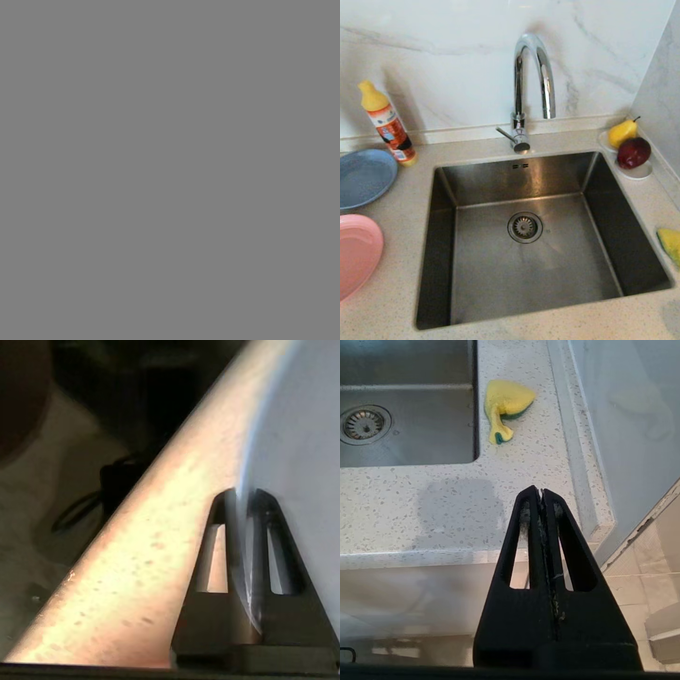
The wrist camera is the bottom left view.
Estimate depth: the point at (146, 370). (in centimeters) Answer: Roughly 11.2 centimeters from the viewpoint.
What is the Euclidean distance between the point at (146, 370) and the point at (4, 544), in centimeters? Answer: Looks like 9.2 centimeters.
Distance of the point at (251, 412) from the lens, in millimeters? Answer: About 113 millimeters from the camera.
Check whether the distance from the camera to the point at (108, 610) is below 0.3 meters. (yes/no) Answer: yes
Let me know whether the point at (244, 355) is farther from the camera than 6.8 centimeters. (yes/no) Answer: yes
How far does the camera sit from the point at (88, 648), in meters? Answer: 0.148 meters, roughly.
